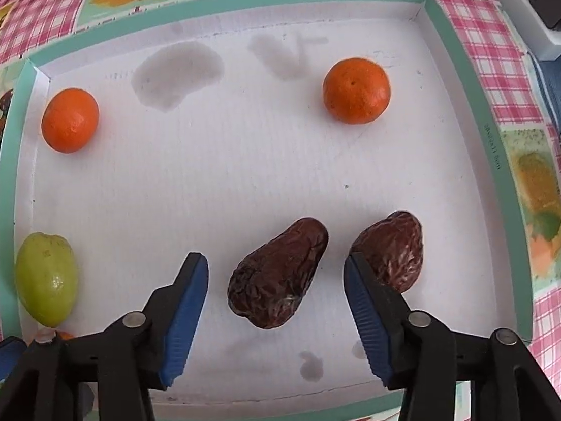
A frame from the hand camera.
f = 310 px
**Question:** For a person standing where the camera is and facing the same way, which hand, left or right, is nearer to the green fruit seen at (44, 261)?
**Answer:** Left

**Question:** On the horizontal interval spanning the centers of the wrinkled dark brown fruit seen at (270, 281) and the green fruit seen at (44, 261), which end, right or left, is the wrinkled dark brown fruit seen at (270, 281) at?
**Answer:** Right

